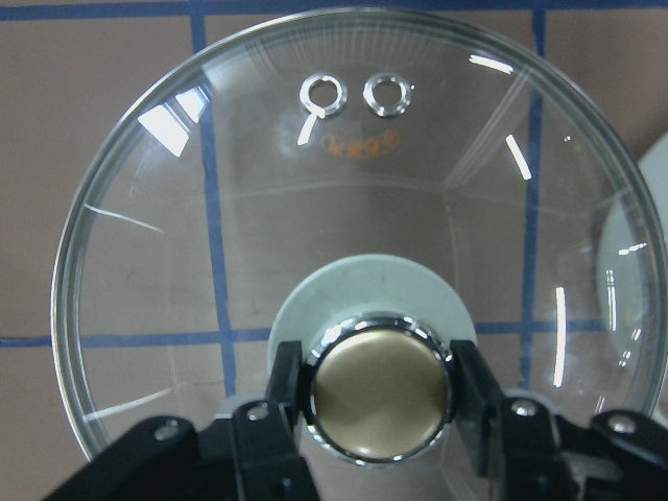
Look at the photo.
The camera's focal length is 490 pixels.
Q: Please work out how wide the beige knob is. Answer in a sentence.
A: The beige knob is roughly 3.7 centimetres across.
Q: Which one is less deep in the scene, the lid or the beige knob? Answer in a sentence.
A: Of the lid and the beige knob, the shallower in depth is the beige knob.
